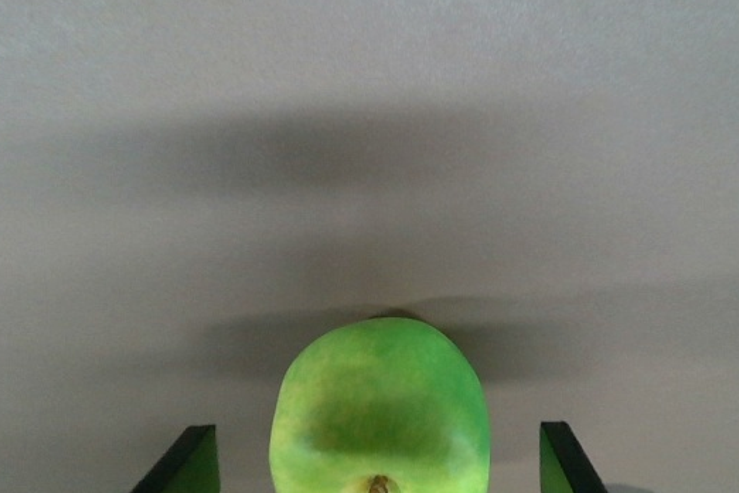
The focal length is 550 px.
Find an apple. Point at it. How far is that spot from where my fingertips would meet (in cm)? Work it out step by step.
Where the fingertips would meet: at (378, 434), depth ≈ 16.4 cm
Apple: at (381, 429), depth ≈ 16.8 cm
Forward = object depth - fingertip depth = 16.8 - 16.4 = 0.4 cm
Right of the fingertips ≈ 0.1 cm
Down from the fingertips ≈ 0.0 cm
Distance = √(forward² + right² + down²) = √(0.4² + 0.1² + 0.0²) = 0.4 cm
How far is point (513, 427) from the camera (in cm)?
24.0
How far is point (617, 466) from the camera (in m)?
0.245
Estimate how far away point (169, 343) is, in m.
0.232
